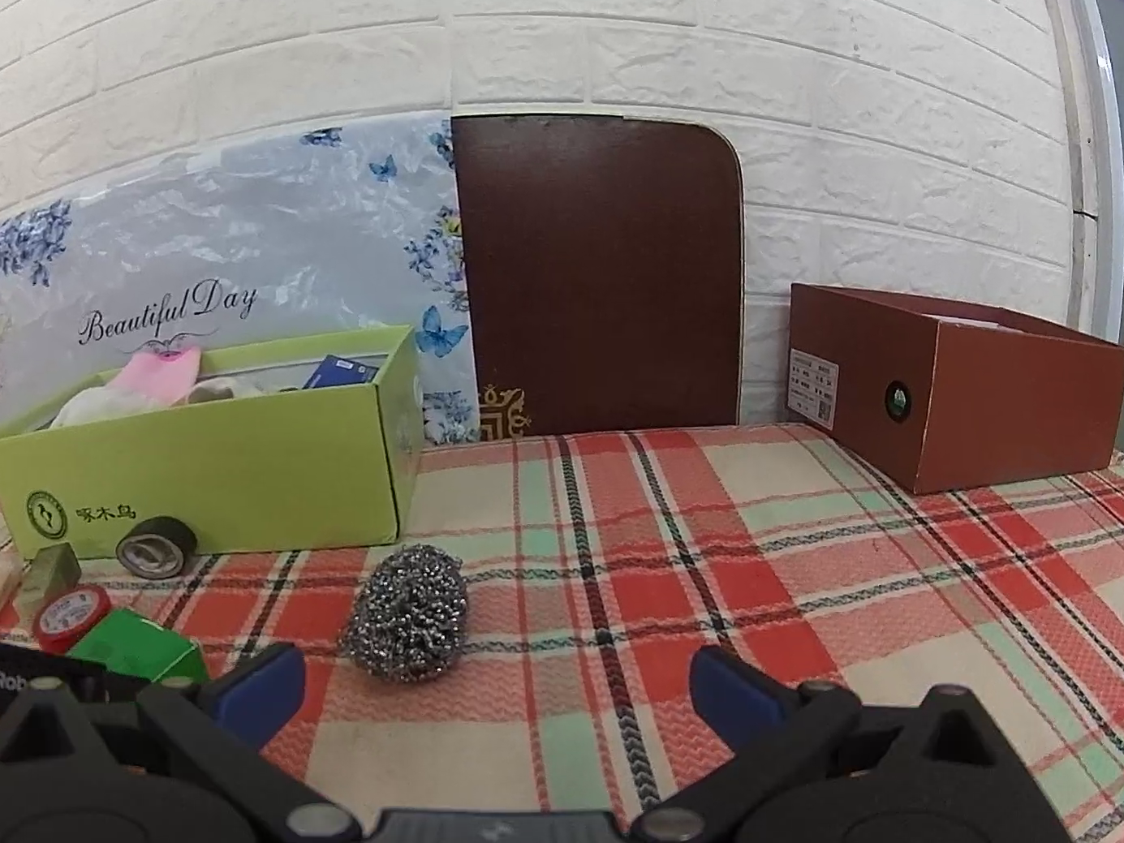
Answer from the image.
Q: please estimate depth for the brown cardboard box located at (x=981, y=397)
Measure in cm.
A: It's about 28.6 cm away.
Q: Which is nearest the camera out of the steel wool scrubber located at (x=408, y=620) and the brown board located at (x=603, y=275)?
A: The steel wool scrubber, it seems.
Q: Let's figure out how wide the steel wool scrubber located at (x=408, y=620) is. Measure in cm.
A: I'd say 4.6 cm.
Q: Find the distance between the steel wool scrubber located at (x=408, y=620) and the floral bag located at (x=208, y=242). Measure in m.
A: Around 0.345 m, point to point.
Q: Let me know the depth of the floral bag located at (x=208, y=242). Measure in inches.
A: Depth: 15.4 in.
